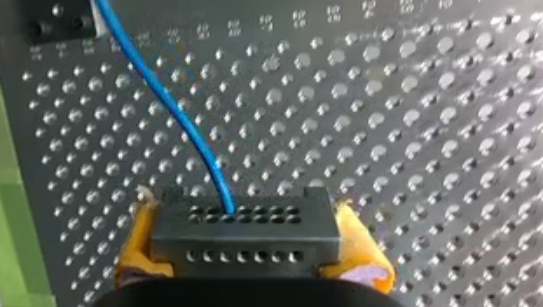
the spot at (353, 114) depth from viewpoint:
321 mm.
depth reading for the spot at (432, 271):
340 mm.
the dark grey rectangular connector block at (248, 248) camera distance:
108 mm.
distance camera to the spot at (341, 131):
326 mm.
Distance (the spot at (302, 138), the dark grey rectangular connector block at (248, 248)):
227 mm.
